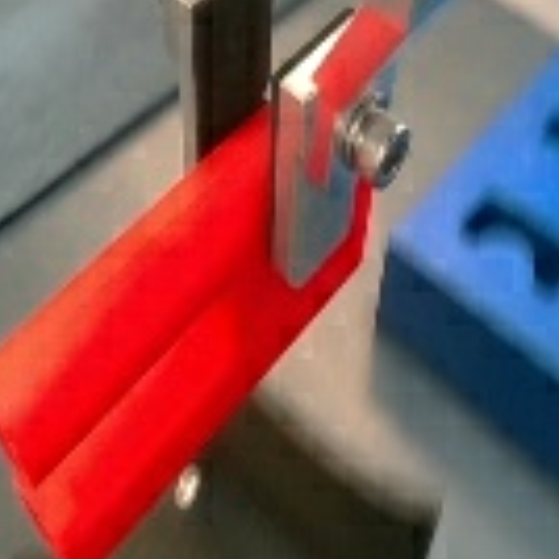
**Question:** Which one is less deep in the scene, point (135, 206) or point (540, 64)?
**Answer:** Point (135, 206).

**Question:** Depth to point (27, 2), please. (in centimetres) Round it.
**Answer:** 41 cm.

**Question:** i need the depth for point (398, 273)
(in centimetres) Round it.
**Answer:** 32 cm.

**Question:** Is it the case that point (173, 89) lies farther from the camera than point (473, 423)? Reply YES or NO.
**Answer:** YES.

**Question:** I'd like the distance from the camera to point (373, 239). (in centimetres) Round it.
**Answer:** 39 cm.

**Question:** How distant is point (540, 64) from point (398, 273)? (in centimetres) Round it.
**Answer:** 24 cm.

